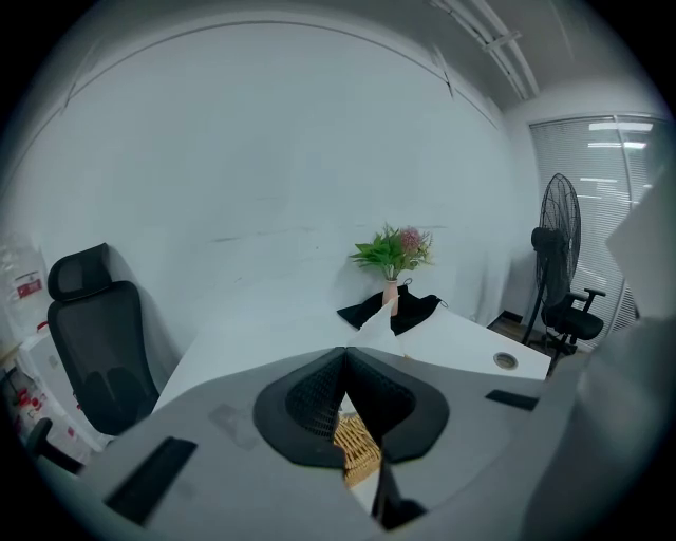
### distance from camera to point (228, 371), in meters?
Approximately 0.300 meters.

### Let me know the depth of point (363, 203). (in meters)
Looks like 0.551 meters.

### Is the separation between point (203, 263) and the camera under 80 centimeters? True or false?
True.

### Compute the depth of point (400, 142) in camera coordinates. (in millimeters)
The depth is 555 millimeters.

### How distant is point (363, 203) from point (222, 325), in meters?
I get 0.658 meters.

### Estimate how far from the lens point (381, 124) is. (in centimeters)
It's about 51.0 centimeters away.

